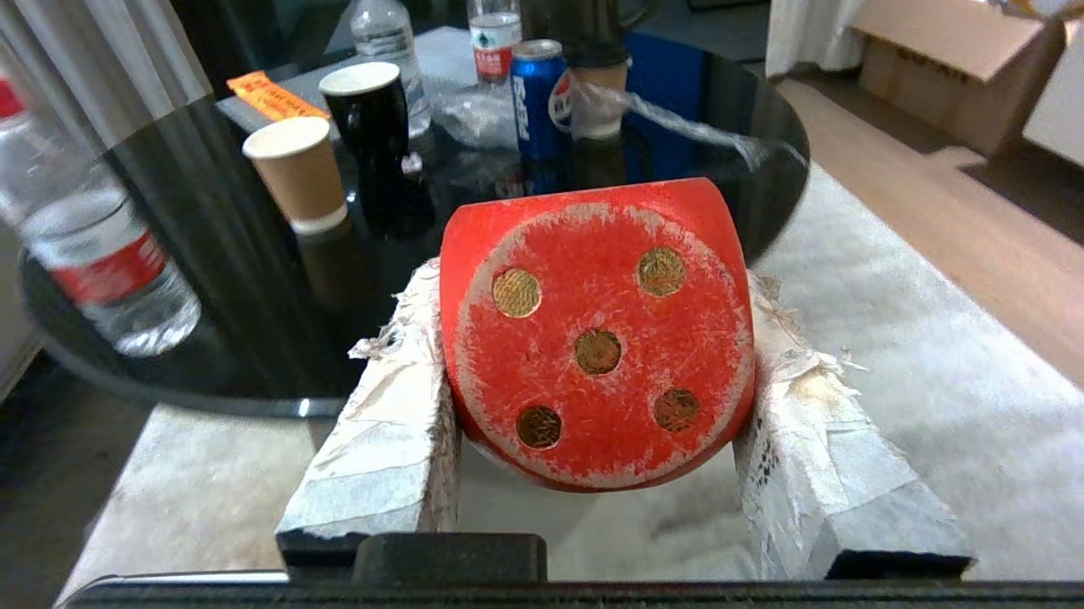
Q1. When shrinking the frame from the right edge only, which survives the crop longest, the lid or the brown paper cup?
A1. the brown paper cup

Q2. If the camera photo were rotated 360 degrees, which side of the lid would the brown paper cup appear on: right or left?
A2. left

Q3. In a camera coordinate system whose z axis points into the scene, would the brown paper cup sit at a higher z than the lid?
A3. no

